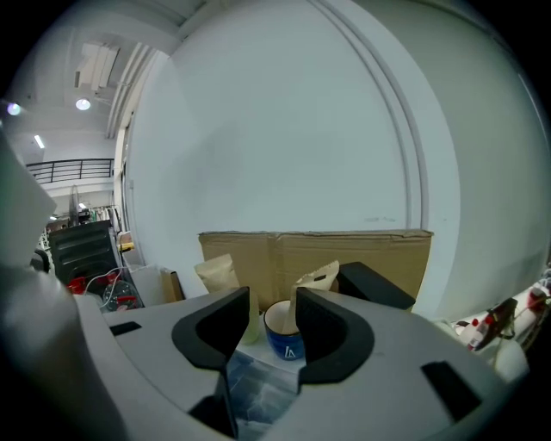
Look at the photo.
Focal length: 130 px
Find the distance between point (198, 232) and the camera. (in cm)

It's roughly 43.2 cm from the lens.

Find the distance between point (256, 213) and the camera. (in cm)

31.7 cm, roughly.

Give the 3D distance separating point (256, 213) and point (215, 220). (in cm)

15.4 cm

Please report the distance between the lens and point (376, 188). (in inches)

The depth is 8.0 in.

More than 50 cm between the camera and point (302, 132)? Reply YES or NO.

NO.

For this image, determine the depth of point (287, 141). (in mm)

About 260 mm from the camera.

